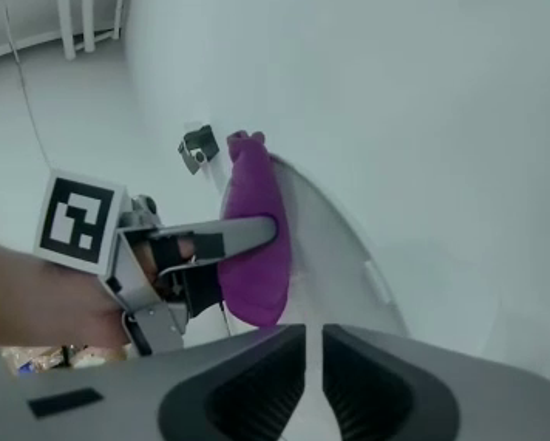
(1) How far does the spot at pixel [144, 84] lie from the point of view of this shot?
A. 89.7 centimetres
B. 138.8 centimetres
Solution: B. 138.8 centimetres
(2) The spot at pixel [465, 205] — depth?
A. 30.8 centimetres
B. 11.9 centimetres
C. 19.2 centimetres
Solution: A. 30.8 centimetres
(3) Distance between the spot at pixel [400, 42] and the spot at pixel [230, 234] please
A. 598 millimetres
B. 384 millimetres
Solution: B. 384 millimetres
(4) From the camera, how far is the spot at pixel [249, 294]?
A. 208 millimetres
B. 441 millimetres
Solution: A. 208 millimetres
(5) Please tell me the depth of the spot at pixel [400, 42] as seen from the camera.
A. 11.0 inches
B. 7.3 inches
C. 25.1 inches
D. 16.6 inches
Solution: A. 11.0 inches
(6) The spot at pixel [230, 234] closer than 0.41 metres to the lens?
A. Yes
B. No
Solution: A. Yes
